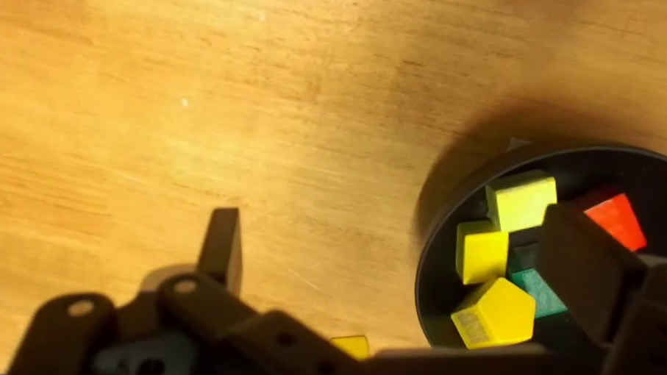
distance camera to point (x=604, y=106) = 328 mm.
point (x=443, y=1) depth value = 318 mm.
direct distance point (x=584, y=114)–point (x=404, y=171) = 110 mm.
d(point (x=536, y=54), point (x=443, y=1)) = 62 mm.
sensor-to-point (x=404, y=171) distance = 353 mm.
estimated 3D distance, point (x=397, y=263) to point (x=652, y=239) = 157 mm.
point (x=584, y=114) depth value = 331 mm.
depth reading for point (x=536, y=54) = 323 mm.
